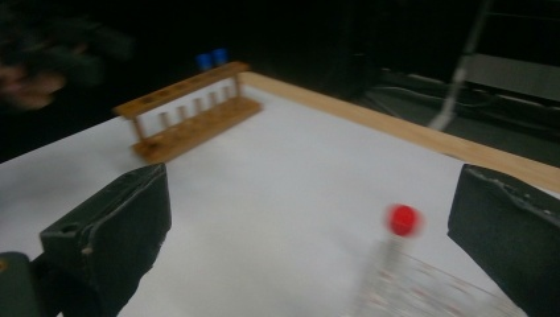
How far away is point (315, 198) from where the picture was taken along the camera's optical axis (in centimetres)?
37.9

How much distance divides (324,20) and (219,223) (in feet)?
4.787

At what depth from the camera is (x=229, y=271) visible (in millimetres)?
300

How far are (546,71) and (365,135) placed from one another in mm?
1392

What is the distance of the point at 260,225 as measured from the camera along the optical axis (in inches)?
13.68

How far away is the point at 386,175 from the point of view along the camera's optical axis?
41.2 centimetres

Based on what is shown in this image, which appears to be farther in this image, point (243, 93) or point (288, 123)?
point (243, 93)

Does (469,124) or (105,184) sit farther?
(469,124)

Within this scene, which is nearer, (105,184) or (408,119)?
(105,184)

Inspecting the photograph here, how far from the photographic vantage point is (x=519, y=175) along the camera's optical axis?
43.0cm

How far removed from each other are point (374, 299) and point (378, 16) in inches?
63.11

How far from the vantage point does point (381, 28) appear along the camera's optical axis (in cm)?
160.0

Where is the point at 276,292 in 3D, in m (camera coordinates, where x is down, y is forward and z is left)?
(0.132, 0.281, 0.003)

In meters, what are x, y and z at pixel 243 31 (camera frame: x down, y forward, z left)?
(-0.675, 1.521, 0.190)

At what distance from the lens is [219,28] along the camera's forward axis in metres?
1.333

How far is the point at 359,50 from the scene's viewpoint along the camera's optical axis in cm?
167.1

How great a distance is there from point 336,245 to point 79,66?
1.016 feet
